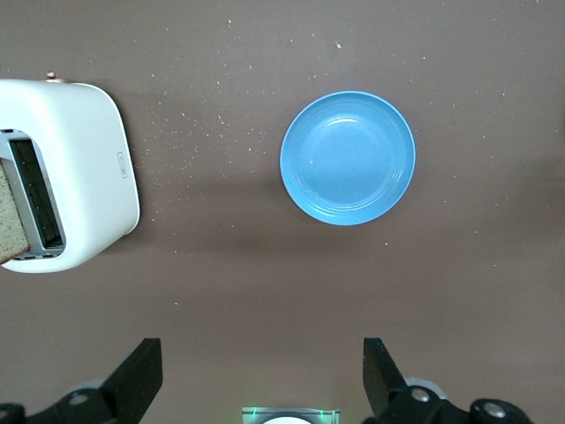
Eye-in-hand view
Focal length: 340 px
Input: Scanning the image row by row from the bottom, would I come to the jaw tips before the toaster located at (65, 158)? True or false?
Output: True.
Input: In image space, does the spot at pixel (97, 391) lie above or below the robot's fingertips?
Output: In the 2D image, the spot at pixel (97, 391) is below the robot's fingertips.
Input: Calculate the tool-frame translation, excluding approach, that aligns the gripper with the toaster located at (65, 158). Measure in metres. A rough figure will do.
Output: To center the toaster located at (65, 158) on the tool axis, the gripper moves 0.23 m left and 0.11 m up.
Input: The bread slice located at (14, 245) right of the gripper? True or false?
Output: False
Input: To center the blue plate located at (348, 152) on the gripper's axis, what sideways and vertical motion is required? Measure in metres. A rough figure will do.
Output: In the gripper's frame, pointing the fingers straight at the blue plate located at (348, 152) calls for a shift of 0.10 m right and 0.13 m up.
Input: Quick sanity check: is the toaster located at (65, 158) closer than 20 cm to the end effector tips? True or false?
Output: False
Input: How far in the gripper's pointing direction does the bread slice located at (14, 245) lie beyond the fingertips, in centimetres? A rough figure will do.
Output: The bread slice located at (14, 245) is 22 cm ahead.
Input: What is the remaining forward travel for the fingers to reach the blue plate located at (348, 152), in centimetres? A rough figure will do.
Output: Close to 36 cm.
